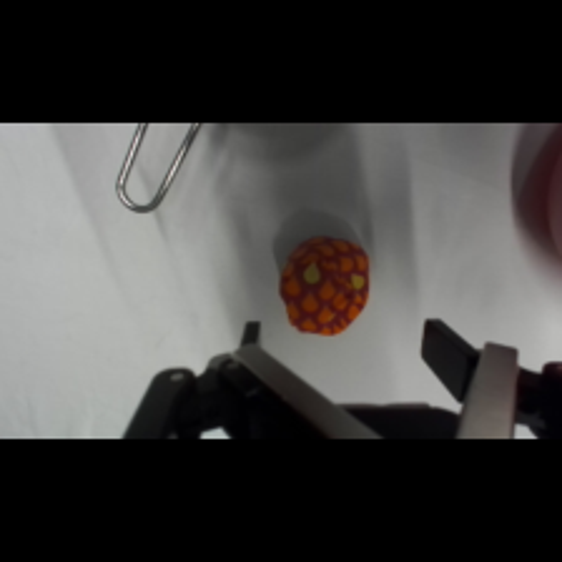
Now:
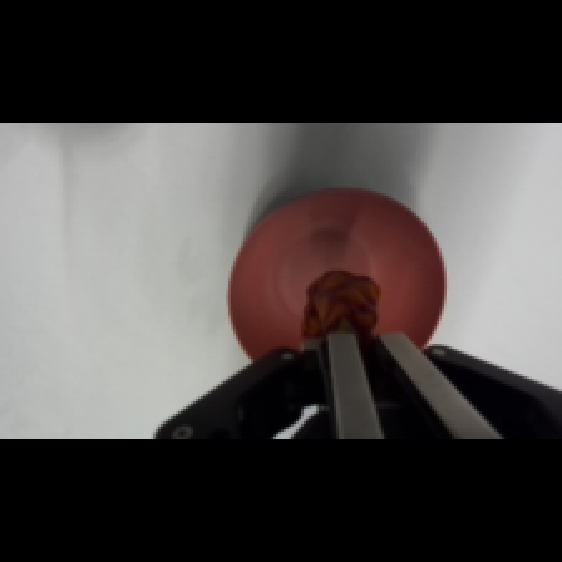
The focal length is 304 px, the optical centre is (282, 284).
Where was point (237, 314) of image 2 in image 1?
out of view
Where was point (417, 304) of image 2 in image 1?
out of view
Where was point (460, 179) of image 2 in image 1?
out of view
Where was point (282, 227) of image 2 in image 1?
out of view
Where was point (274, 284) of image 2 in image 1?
out of view
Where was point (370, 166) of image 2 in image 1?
out of view
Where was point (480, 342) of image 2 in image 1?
out of view
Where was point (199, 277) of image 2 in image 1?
[461, 243]
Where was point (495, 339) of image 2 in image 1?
out of view
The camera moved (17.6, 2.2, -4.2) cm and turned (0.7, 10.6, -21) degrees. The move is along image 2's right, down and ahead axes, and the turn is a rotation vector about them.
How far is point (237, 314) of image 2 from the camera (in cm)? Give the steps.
In image 1: out of view, so can't triangulate
Depth by eye ≈ 25.0 cm
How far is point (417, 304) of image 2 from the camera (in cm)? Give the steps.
In image 1: out of view, so can't triangulate
Depth by eye ≈ 26.8 cm
